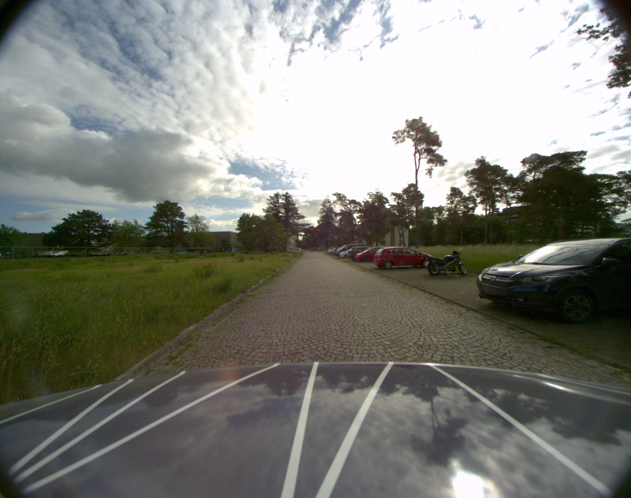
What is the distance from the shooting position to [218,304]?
6.04m

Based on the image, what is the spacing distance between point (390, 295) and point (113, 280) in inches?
530

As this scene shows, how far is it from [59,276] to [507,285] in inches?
834

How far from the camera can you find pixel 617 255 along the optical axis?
14.3 feet

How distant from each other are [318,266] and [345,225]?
59594 millimetres

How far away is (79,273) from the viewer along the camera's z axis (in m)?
15.0

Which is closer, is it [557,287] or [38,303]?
[557,287]

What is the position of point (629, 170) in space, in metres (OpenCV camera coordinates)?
(98.69, -25.62, 69.82)

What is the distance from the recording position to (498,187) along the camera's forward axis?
158 feet

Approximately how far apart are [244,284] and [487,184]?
191 ft

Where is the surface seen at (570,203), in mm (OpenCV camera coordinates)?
(55918, -10485, 48847)

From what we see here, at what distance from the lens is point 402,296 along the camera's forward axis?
7277 mm

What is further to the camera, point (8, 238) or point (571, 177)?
point (8, 238)

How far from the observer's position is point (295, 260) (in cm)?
2893

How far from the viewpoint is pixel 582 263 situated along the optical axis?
576 centimetres

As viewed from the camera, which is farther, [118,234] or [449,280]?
[118,234]

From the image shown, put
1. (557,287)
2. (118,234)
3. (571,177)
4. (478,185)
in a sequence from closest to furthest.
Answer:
1. (557,287)
2. (571,177)
3. (478,185)
4. (118,234)

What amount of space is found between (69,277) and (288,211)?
207 ft

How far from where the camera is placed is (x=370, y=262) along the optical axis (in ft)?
71.9

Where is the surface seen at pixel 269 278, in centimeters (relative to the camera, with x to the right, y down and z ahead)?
(-252, 144, 1180)

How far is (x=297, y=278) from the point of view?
11.9 metres

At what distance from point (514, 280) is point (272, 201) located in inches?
2826

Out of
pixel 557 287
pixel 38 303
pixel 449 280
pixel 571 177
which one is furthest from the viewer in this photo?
pixel 571 177
